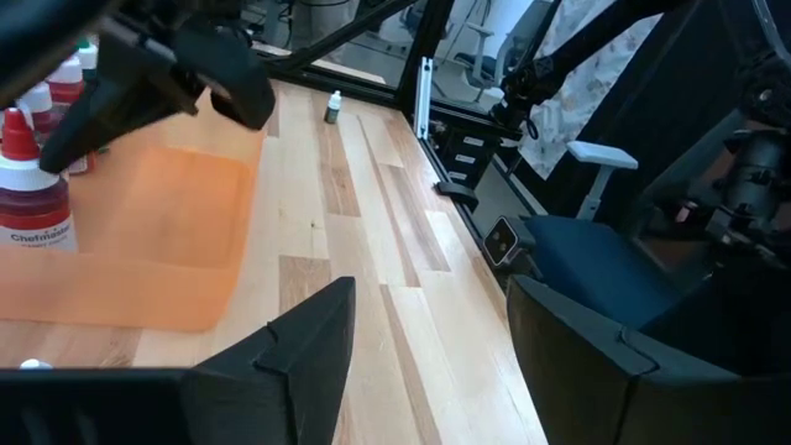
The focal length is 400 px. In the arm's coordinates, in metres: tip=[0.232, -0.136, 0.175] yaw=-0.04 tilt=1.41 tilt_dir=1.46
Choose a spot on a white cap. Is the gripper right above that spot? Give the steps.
White cap: pixel (69, 78)
Where the gripper would land: below the image
Gap right in the image ≈ -0.248 m
Gap up in the image ≈ 0.232 m
Image right, in the arm's axes = (cos(yaw), sin(yaw)) = (cos(-0.04), sin(-0.04)) = (0.999, -0.040)
Image up, in the arm's axes = (-sin(yaw), cos(yaw)) = (0.040, 0.999)
Move = gap right × image right + gap up × image up = -0.248 × (0.999, -0.040) + 0.232 × (0.040, 0.999) = (-0.238, 0.242) m
New position = tip + move = (0.232, -0.136) + (-0.238, 0.242) = (-0.006, 0.106) m
Length of the move = √((-0.238)² + 0.242²) = 0.339 m
Lined up (within 0.02 m)? 0.339 ≥ 0.02, so no
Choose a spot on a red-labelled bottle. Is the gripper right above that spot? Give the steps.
Red-labelled bottle: pixel (37, 221)
Where the gripper would land: below the image
Gap right in the image ≈ -0.191 m
Gap up in the image ≈ 0.117 m
Image right, in the arm's axes = (cos(yaw), sin(yaw)) = (cos(-0.04), sin(-0.04)) = (0.999, -0.040)
Image up, in the arm's axes = (-sin(yaw), cos(yaw)) = (0.040, 0.999)
Move = gap right × image right + gap up × image up = -0.191 × (0.999, -0.040) + 0.117 × (0.040, 0.999) = (-0.186, 0.125) m
New position = tip + move = (0.232, -0.136) + (-0.186, 0.125) = (0.046, -0.011) m
Length of the move = √((-0.186)² + 0.125²) = 0.224 m
Lined up (within 0.02 m)? 0.224 ≥ 0.02, so no
